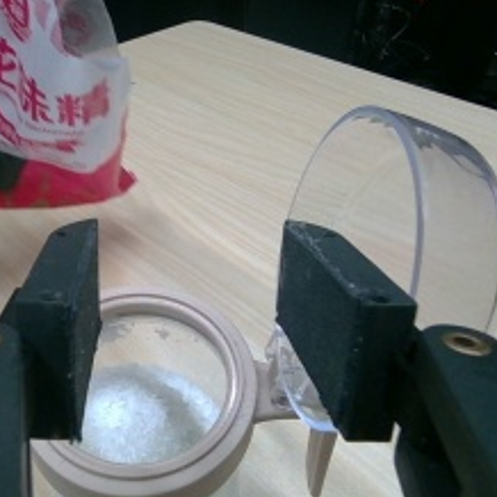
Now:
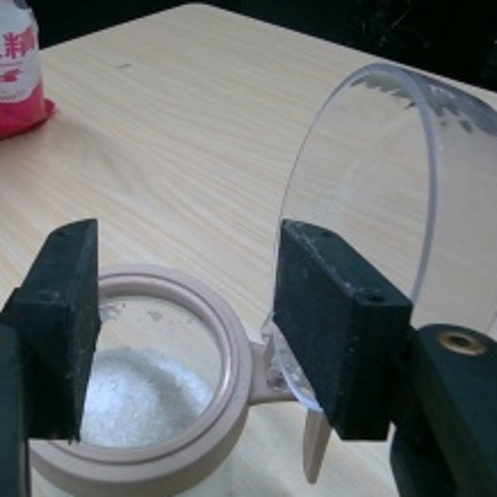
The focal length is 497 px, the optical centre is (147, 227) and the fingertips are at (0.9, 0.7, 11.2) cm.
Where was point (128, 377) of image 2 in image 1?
[137, 394]
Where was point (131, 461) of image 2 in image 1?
[141, 477]
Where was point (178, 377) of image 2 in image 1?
[186, 393]
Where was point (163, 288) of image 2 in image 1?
[170, 308]
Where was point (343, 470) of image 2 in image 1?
[345, 485]
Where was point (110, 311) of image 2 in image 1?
[120, 329]
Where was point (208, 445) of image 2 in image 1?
[216, 460]
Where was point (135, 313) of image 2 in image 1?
[144, 332]
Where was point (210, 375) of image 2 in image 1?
[217, 391]
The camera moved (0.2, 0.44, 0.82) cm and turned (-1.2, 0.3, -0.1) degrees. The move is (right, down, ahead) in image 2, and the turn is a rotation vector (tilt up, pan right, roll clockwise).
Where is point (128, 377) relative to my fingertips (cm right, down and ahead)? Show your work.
Same point in image 1: (137, 394)
Lens distortion: small
Without the rotation = (137, 394) rotated by (1.2, -0.3, 0.1) degrees = (134, 382)
Shift in x = 134 - 128 = 6 px, too small to triangulate
Depth ≈ 16.5 cm
Right of the camera = (x - centre x) · depth / focal length = (128 - 147) · 16.5 / 497 = -0.6 cm
Down from the camera = (y - centre y) · depth / focal length = (377 - 227) · 16.5 / 497 = 5.0 cm
From the fingertips = (right, down, depth) - fingertips = (-0.6, 5.0, 16.5) - (0.9, 0.7, 11.2) = (-1.5, 4.3, 5.3) cm
Between the fingers? no
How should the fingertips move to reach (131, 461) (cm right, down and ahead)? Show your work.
Same point in image 1: (141, 477)
Lens distortion: small
Without the rotation = (141, 477) rotated by (1.2, -0.3, 0.1) degrees = (138, 464)
Shift in x = 138 - 131 = 7 px, too small to triangulate
Depth ≈ 13.1 cm
Right of the camera = (x - centre x) · depth / focal length = (131 - 147) · 13.1 / 497 = -0.4 cm
Down from the camera = (y - centre y) · depth / focal length = (461 - 227) · 13.1 / 497 = 6.2 cm
From the fingertips = (right, down, depth) - fingertips = (-0.4, 6.2, 13.1) - (0.9, 0.7, 11.2) = (-1.3, 5.5, 1.9) cm
Between the fingers? no
